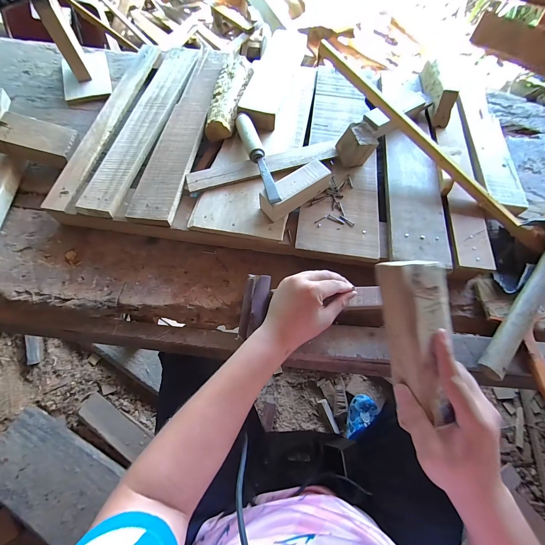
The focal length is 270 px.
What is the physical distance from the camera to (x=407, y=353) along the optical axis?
11.10 inches

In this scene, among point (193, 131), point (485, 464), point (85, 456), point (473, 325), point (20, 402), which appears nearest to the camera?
point (485, 464)

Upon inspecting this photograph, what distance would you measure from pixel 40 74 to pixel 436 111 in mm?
880

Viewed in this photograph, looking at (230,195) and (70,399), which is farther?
(70,399)

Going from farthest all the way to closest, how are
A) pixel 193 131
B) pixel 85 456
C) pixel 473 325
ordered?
pixel 85 456 → pixel 193 131 → pixel 473 325

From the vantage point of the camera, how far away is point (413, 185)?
475 millimetres

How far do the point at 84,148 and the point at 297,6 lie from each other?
4.674 ft

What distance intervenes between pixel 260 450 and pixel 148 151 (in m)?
0.58

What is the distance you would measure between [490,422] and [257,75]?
2.185 feet

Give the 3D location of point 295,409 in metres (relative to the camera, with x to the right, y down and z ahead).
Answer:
(0.086, 0.513, 1.026)

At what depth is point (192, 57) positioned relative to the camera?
611 millimetres

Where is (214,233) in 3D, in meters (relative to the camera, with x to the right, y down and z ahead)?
(-0.093, -0.062, 0.438)

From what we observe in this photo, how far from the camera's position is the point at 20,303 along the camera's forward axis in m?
0.43

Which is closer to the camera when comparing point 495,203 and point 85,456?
point 495,203

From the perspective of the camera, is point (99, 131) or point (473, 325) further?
point (99, 131)

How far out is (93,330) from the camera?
1.432 ft

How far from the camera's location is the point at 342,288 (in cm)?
37.2

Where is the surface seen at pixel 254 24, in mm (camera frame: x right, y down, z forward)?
(-88, -1223, 1354)

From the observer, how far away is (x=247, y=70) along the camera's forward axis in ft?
1.88

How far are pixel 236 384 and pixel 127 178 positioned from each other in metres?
0.39

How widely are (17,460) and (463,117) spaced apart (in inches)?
59.98

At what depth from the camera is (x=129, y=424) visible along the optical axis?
974mm

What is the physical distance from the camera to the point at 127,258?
0.46 meters
